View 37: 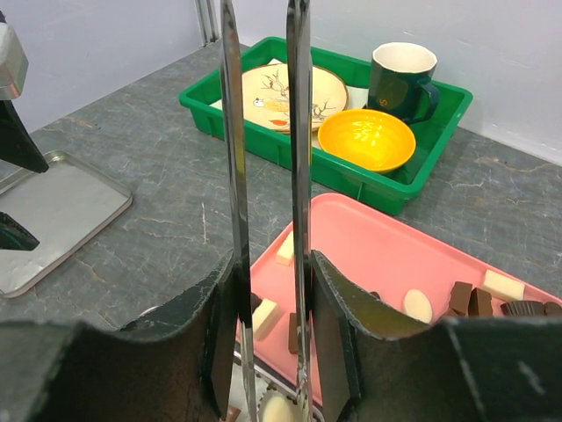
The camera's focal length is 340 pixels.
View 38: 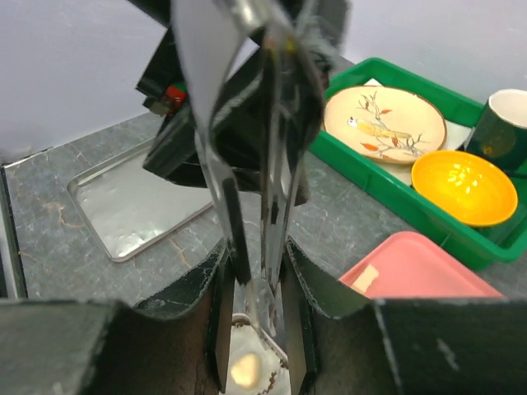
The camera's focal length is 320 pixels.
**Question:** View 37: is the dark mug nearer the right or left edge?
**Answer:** Right.

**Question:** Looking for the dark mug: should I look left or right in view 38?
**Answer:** Right.

